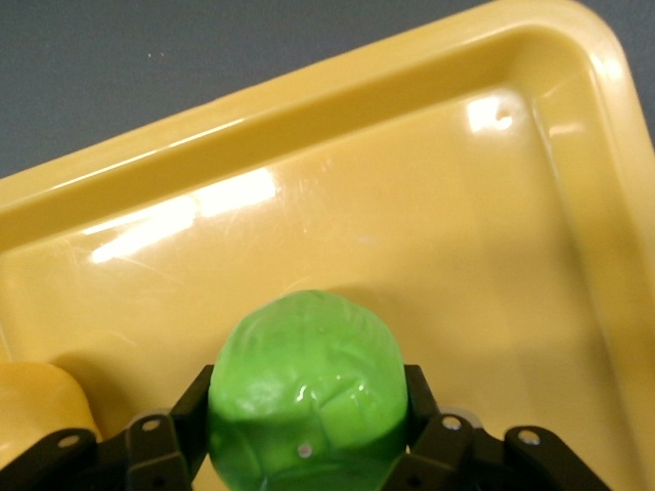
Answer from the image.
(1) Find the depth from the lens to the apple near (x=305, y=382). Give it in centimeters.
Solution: Approx. 11.0 centimeters.
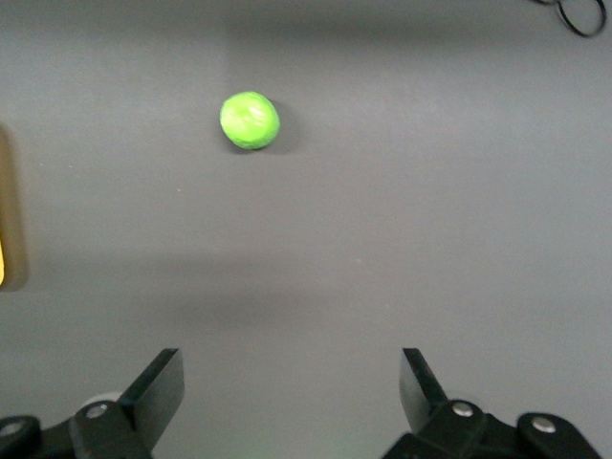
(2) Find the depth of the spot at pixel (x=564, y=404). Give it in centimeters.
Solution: Approx. 61.3 centimeters.
